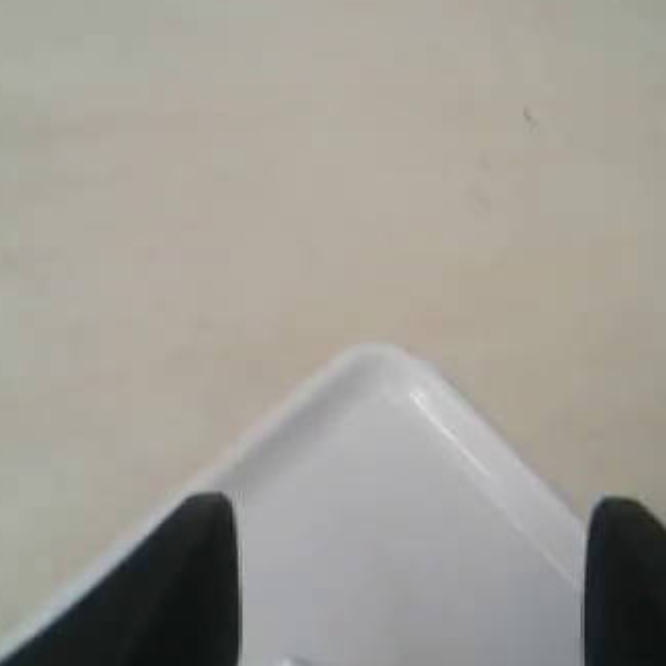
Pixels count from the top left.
Measure the sideways offset of the tray near x=367, y=392 from the jaws. Tell me briefly.
I'd say 1.9 cm left.
Camera-to-tray near x=367, y=392 range? Tell me briefly.
It's about 41.8 cm away.
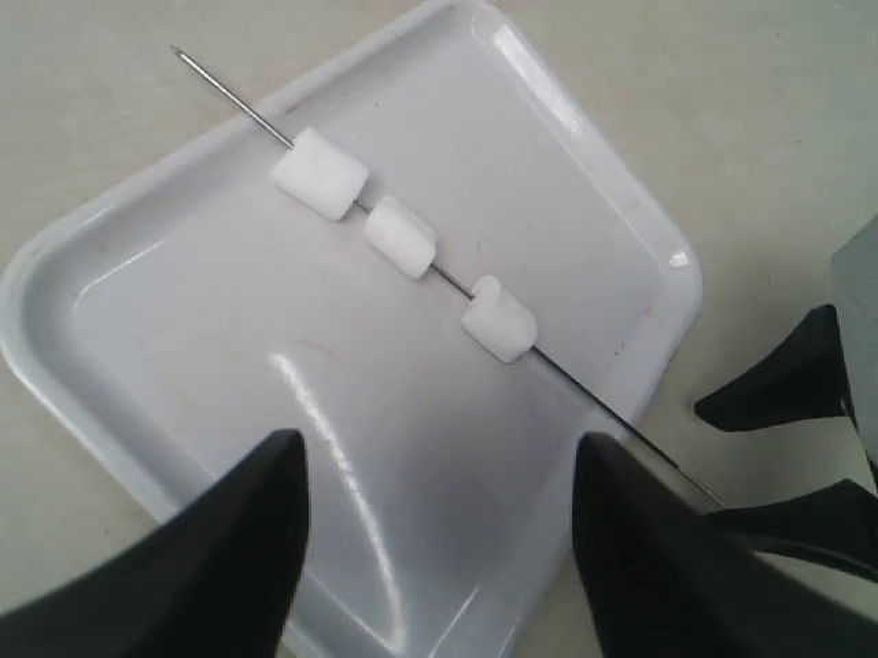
Measure the sideways offset of the metal skewer near x=227, y=92 from the jaws. Tell me briefly.
I'd say 7.9 cm left.
Camera-to-metal skewer near x=227, y=92 range? Tell me briefly.
It's about 24.8 cm away.
